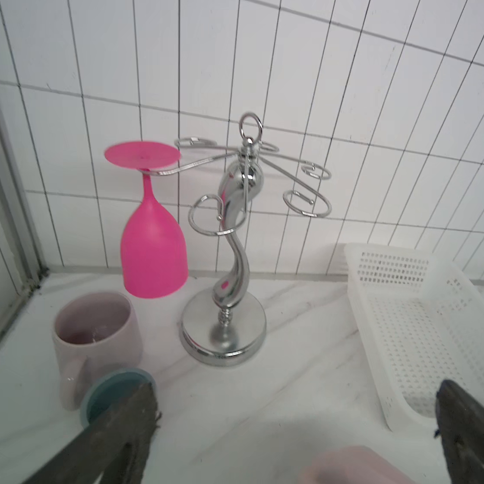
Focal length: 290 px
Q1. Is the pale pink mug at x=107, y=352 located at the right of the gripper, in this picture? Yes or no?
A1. No

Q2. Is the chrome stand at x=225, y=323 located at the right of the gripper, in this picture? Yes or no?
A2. No

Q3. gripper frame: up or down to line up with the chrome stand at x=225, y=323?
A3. Down

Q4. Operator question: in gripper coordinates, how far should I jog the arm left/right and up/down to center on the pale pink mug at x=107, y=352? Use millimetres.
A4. Left by 220 millimetres, down by 203 millimetres

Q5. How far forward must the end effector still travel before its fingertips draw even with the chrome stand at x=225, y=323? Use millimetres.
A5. 300 millimetres

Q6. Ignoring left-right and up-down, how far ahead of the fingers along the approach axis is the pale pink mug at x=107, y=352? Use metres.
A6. 0.195 metres

